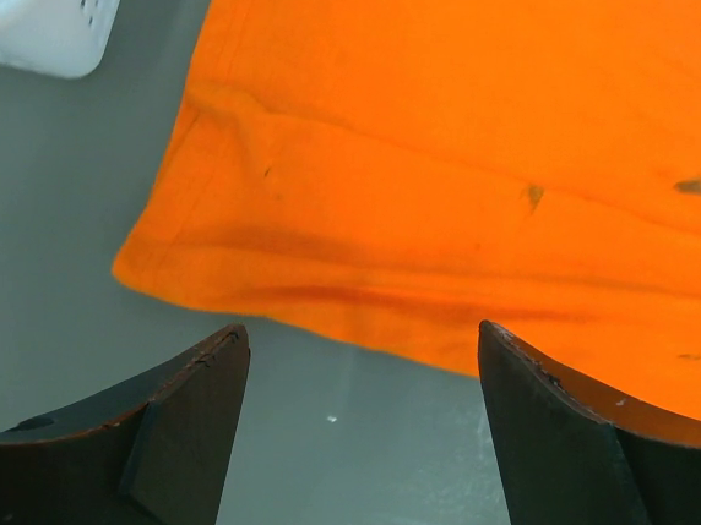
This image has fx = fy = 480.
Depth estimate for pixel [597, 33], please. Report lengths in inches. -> 10.5
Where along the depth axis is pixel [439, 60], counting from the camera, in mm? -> 261
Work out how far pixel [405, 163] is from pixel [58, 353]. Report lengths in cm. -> 20.0
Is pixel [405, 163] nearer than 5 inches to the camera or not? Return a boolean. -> False
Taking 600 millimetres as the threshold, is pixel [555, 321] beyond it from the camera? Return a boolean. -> False
